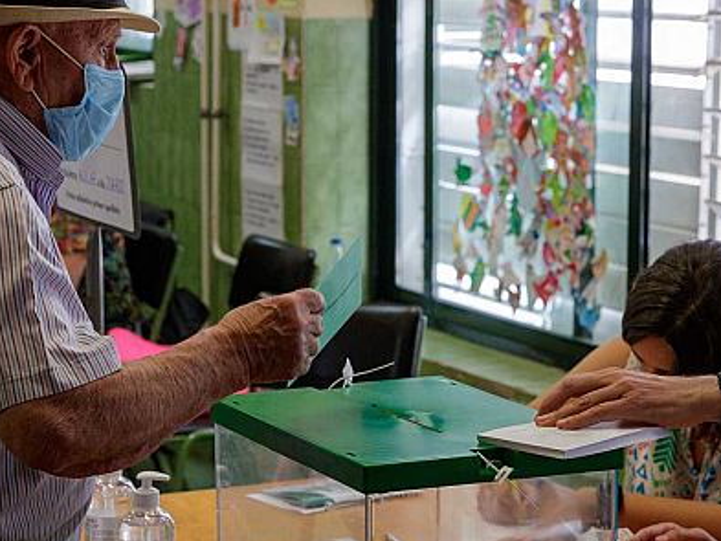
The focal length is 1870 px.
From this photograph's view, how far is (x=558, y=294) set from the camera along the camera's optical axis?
4.87 metres

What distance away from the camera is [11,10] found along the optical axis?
2.21m

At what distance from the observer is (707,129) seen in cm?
423

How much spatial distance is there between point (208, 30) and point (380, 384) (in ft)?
12.8

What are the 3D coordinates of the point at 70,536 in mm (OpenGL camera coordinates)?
(-344, -316, -2239)

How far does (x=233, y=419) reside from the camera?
7.67 ft

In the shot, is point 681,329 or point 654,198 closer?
point 681,329

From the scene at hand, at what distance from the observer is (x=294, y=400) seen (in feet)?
7.74

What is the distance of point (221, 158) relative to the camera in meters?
6.22

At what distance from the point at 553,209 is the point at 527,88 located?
33 cm

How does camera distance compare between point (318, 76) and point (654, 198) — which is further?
point (318, 76)

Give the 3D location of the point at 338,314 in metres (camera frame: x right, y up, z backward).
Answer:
(-0.03, -0.05, -2.24)

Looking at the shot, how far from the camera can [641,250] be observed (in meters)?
4.51

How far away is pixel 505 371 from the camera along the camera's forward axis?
493 cm

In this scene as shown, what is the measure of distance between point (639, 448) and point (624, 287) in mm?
1508

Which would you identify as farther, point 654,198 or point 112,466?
point 654,198

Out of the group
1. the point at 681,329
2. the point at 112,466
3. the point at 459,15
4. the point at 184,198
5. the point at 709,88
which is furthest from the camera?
the point at 184,198

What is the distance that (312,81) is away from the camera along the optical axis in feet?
18.5

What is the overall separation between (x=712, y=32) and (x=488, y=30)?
0.91 m

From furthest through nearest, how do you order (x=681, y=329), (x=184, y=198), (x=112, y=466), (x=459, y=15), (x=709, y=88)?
(x=184, y=198), (x=459, y=15), (x=709, y=88), (x=681, y=329), (x=112, y=466)

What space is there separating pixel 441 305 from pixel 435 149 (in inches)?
18.1

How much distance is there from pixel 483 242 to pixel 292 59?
0.92 metres

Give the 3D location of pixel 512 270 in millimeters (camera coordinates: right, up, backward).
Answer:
(412, 0, -5045)
